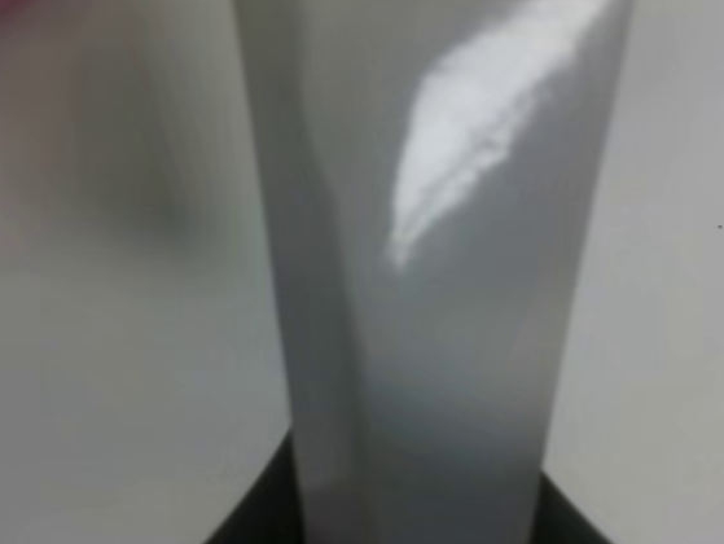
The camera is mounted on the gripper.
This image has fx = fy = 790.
1. How far off is the spot at pixel (700,527) from whoever took this picture in metres? No need to be exact. Leave out the unit.
0.10
2. What's the depth of the spot at pixel (90,321) in this frame in metres? No need to be exact. Leave out the unit.
0.28
3. What's the camera depth reading for the spot at pixel (170,395) in metres? No need to be exact. Leave out the unit.
0.29
4. closer to camera: the spot at pixel (575,338) or the spot at pixel (86,527)?
spot at pixel (86,527)
